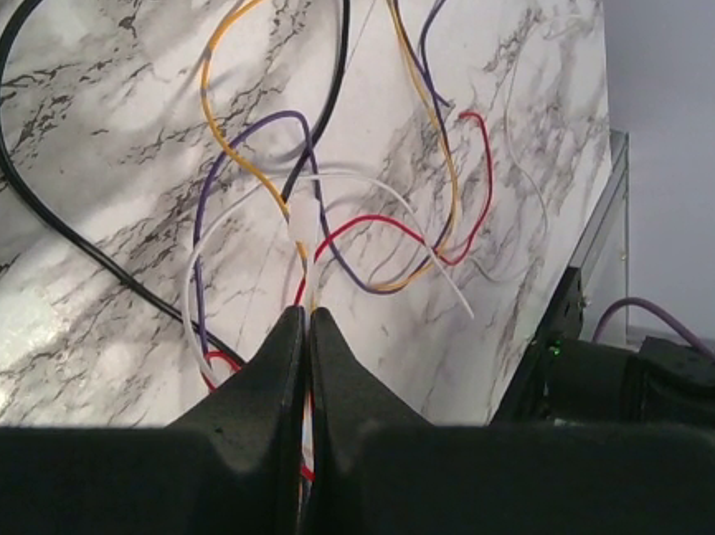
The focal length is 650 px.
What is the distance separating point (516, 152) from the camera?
0.414m

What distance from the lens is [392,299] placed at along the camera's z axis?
0.989 feet

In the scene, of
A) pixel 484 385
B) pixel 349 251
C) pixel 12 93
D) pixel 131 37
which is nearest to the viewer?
pixel 12 93

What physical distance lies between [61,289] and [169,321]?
38 millimetres

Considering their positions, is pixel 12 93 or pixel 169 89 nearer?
pixel 12 93

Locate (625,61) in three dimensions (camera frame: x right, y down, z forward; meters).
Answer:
(0.266, -0.205, 0.649)

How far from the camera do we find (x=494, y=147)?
0.384 metres

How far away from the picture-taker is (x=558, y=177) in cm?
49.9

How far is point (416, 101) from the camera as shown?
0.297m

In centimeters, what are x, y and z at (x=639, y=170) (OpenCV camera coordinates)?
(30.7, -10.6, 71.8)

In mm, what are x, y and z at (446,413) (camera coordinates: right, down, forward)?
(50, 82, 374)

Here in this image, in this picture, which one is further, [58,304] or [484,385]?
[484,385]

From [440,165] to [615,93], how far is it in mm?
435

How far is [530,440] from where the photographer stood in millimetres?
34

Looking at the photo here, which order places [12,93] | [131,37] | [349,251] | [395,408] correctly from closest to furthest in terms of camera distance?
[395,408] < [12,93] < [131,37] < [349,251]

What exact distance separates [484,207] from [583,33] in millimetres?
222

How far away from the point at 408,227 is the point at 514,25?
0.539 ft

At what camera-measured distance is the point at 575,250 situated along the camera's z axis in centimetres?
56.3

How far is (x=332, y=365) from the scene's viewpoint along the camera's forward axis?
10.5 centimetres

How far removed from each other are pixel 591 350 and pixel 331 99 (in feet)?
1.065

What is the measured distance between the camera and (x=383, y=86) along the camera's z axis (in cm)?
27.2

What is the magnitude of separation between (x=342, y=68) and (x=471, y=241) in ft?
0.503

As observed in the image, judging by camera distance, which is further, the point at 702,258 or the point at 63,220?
the point at 702,258
